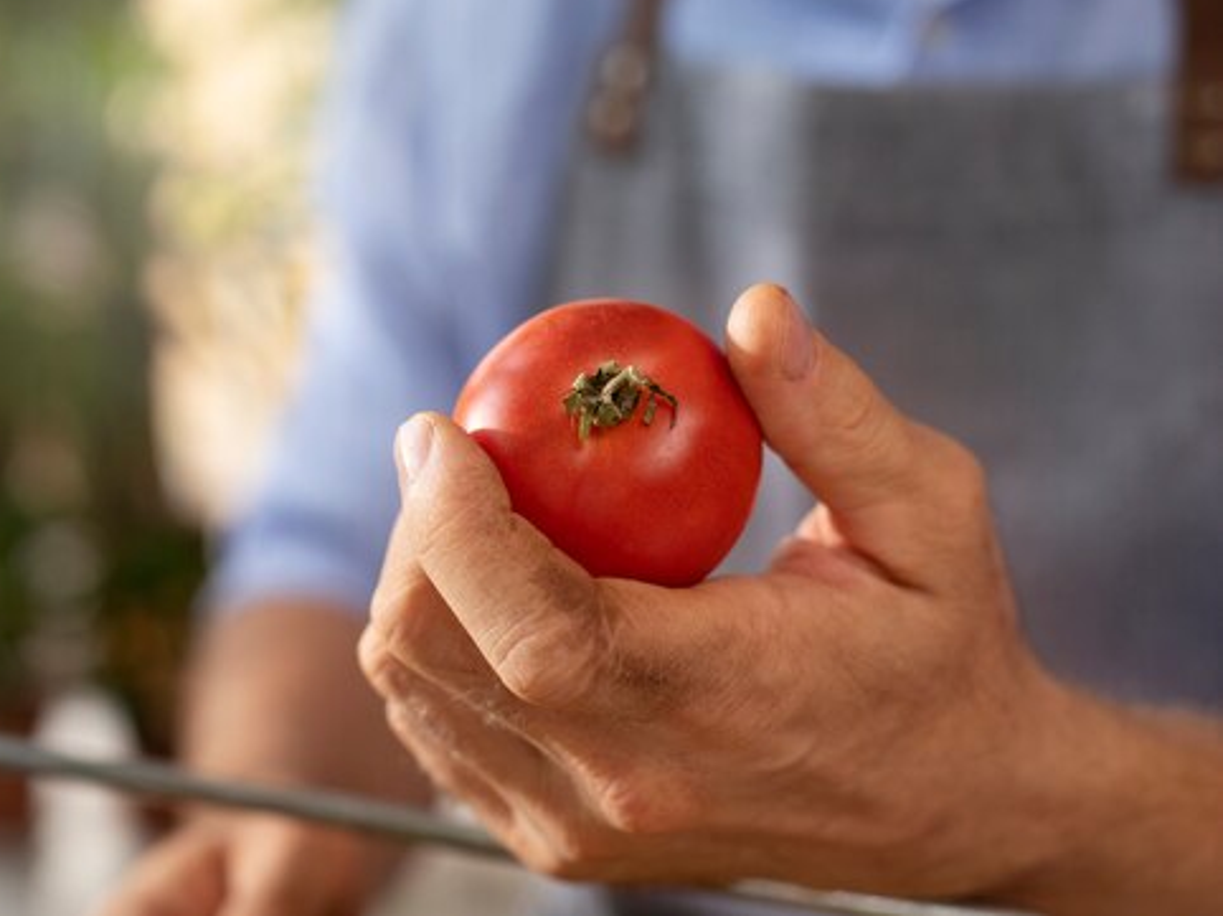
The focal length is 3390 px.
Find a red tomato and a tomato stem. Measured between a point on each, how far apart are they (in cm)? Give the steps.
Red tomato: at (620, 437), depth ≈ 68.3 cm
Tomato stem: at (612, 397), depth ≈ 68.2 cm
Gap in the image plane ≈ 0.8 cm
Depth gap = 68.3 - 68.2 = 0.1 cm
Total distance = √(gap in the image plane² + depth gap²) = √(0.8² + 0.1²) = 0.8 cm
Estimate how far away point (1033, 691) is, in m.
0.750
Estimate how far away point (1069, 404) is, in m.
1.008
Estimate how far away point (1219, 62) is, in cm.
99.8
